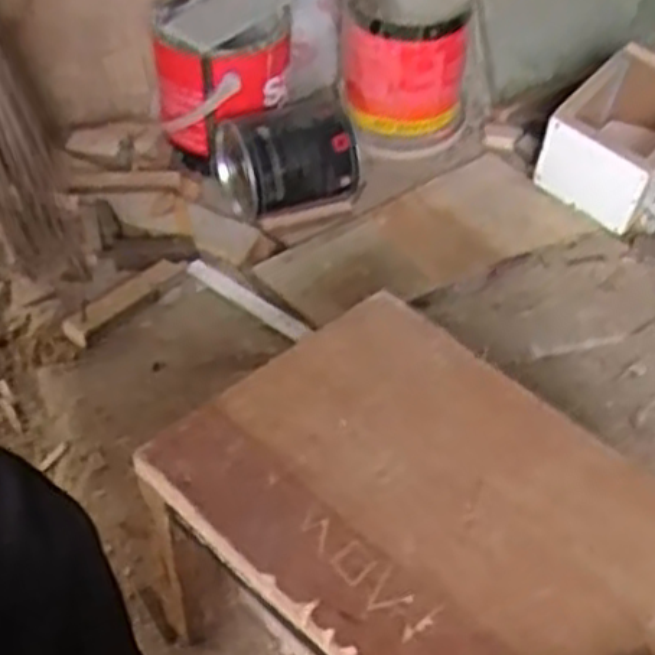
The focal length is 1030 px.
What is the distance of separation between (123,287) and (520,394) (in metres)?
0.493

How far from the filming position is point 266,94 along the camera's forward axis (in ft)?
3.732

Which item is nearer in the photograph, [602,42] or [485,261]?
[485,261]

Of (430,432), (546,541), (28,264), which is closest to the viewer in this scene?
(546,541)

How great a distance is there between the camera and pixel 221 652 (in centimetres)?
76.6

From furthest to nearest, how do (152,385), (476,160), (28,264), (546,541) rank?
(476,160)
(28,264)
(152,385)
(546,541)

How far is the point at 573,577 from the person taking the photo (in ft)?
1.881

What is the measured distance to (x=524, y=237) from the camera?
1.108 metres

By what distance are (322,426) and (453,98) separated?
2.326 feet

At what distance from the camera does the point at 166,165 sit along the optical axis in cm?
119.4

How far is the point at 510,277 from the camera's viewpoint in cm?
107.2

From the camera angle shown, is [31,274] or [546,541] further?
[31,274]

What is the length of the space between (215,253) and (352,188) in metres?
0.164

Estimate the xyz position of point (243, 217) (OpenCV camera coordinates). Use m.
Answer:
(-0.089, -0.117, 1.105)

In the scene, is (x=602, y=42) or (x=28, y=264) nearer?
(x=28, y=264)

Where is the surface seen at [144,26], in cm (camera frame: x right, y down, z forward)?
(-21.4, -35.3, 124.2)

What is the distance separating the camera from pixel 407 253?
3.518ft

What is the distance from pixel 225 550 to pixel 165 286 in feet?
1.567

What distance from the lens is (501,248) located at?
3.593ft

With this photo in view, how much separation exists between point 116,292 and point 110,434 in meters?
0.175

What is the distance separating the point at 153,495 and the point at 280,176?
51.9 cm

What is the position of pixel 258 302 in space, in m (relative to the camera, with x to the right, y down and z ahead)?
(-0.069, -0.025, 1.042)

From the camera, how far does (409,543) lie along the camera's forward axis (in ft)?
1.931
